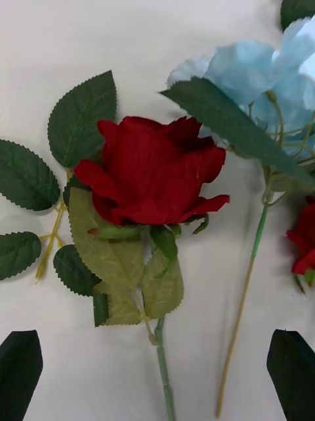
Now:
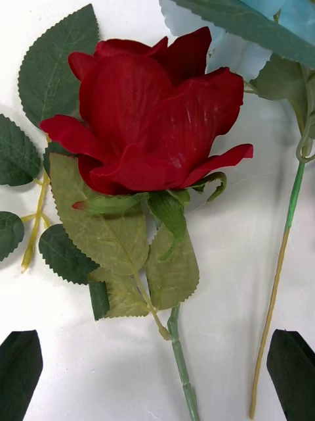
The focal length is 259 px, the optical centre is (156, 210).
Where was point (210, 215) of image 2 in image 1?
[193, 243]
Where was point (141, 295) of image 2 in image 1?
[136, 306]
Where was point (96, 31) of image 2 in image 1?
[114, 94]
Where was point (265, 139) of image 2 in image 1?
[239, 185]
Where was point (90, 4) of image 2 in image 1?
[110, 71]
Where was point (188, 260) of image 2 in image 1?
[176, 279]
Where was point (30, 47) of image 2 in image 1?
[60, 100]
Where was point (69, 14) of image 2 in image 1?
[92, 77]
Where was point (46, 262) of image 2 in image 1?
[59, 276]
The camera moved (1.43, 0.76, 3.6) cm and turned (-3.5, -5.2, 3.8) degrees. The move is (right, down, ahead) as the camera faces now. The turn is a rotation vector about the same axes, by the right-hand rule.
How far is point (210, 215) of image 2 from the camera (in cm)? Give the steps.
Same point in image 1: (193, 243)
Lens distortion: small
With the camera's turn undone = (193, 243) rotated by (3.5, 5.2, -3.8) degrees = (219, 224)
Disparity in x = 219 - 210 = 9 px, too small to triangulate
Depth ≈ 16.3 cm
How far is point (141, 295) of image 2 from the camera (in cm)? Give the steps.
Same point in image 1: (136, 306)
Lens distortion: small
With the camera's turn undone = (136, 306) rotated by (3.5, 5.2, -3.8) degrees = (165, 289)
Disparity in x = 165 - 141 = 24 px
Pixels from centre = 165 - 156 = 9 px
Depth = (focal length × move right - pixels from centre × move ahead) / disparity = (259 × 1.43 - 9 × 3.6) / 24 = (370.37 - 32.4) / 24 = 337.97 / 24 = 14.1 cm
